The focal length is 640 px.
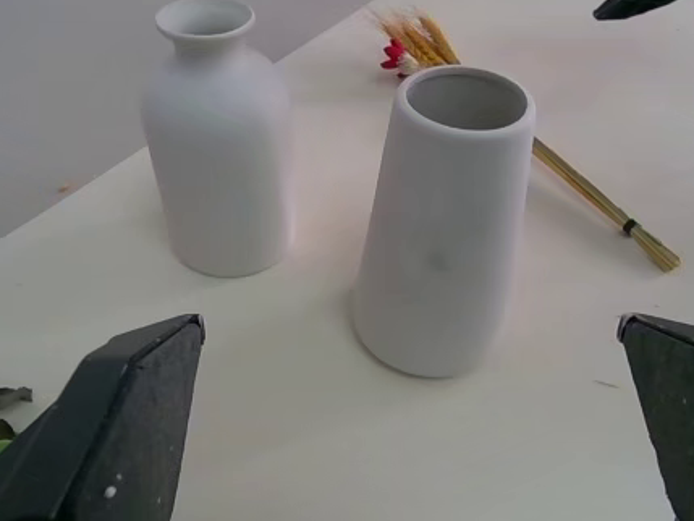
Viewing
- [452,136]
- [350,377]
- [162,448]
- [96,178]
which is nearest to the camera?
[162,448]

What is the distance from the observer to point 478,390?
0.315 meters

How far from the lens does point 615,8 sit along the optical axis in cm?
39.2

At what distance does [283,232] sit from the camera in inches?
14.51

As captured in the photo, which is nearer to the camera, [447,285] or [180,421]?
[180,421]

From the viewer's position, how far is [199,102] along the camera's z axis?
11.85 inches

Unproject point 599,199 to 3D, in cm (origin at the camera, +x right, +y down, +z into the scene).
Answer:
(16.1, -3.9, 41.0)

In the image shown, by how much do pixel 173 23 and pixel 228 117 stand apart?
1.92 inches

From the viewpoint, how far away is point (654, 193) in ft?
1.417

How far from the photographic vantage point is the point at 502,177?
0.819 ft

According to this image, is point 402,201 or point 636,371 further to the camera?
point 402,201

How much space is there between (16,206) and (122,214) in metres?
0.072

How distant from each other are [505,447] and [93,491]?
260mm

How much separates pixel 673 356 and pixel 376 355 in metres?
0.239

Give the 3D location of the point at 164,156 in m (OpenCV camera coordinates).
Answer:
(-0.091, -0.052, 0.319)

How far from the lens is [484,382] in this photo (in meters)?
0.318

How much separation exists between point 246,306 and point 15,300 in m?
0.129

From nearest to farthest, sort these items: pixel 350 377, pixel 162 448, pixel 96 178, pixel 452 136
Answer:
1. pixel 162 448
2. pixel 452 136
3. pixel 350 377
4. pixel 96 178

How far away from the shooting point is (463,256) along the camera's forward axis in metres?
0.269

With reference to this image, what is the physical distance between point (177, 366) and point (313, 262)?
0.948 ft

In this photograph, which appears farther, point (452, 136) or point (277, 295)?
point (277, 295)

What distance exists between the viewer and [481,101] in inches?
10.78

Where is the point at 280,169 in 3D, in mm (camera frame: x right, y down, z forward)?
(-35, -48, 340)
